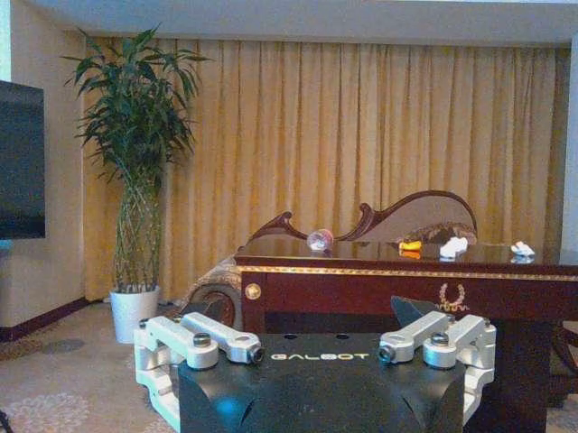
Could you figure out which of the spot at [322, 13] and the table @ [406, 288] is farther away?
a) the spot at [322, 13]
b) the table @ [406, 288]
a
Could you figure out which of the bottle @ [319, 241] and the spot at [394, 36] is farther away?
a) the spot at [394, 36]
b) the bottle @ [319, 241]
a
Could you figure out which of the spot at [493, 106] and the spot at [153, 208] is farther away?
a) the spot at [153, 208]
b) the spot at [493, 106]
b
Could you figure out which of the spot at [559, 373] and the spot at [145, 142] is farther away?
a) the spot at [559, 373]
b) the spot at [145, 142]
b
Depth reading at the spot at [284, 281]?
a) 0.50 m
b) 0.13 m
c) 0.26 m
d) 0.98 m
d
